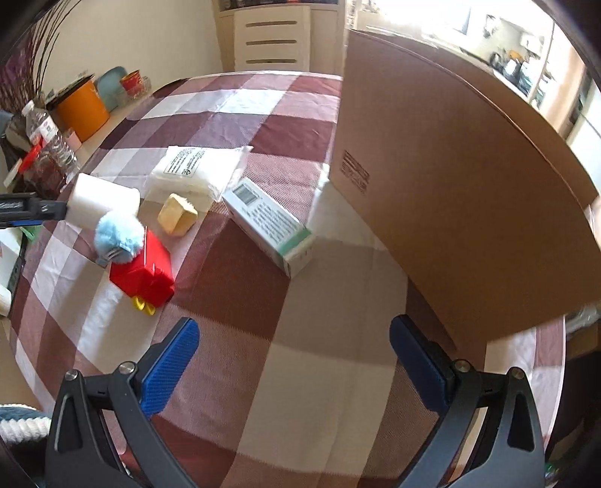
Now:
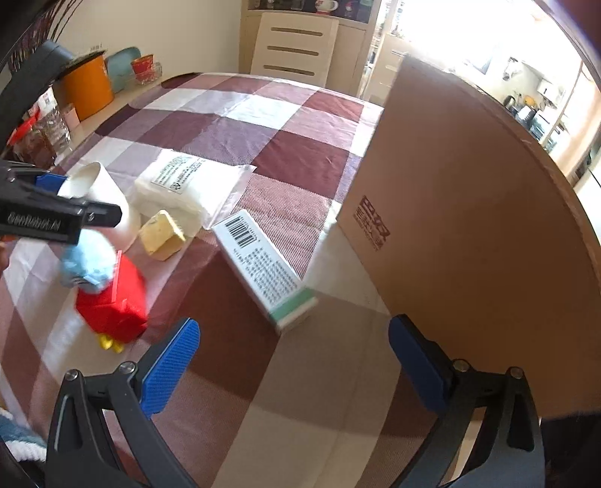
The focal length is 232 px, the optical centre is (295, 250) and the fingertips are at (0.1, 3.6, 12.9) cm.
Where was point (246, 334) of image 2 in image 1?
[261, 281]
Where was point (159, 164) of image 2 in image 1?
[168, 158]
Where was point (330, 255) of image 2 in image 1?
[327, 207]
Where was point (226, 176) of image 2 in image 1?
[228, 157]
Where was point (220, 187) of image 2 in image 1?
[224, 167]
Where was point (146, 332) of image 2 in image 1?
[174, 296]
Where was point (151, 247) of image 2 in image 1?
[169, 227]
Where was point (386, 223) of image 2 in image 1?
[365, 168]
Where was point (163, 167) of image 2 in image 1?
[173, 159]
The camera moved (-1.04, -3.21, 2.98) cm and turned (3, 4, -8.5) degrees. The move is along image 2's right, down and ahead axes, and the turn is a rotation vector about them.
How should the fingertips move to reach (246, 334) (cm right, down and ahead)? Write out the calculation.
Match in image 1: (261, 281)
Lens distortion: too large to triangulate
Depth by eye ≈ 16.2 cm
Right of the camera ≈ -3.6 cm
Down from the camera ≈ 6.3 cm
Offset = (right, down, depth) − fingertips = (-3.6, 6.3, 16.2) − (0.1, 3.6, 12.9) = (-3.7, 2.7, 3.3) cm
Is that point where the fingertips would close? no
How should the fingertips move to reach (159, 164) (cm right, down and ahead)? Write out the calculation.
Match in image 1: (168, 158)
Lens distortion: too large to triangulate
Depth by eye ≈ 19.2 cm
Right of the camera ≈ -13.6 cm
Down from the camera ≈ -8.6 cm
Offset = (right, down, depth) − fingertips = (-13.6, -8.6, 19.2) − (0.1, 3.6, 12.9) = (-13.7, -12.2, 6.3) cm
Is that point where the fingertips would close? no
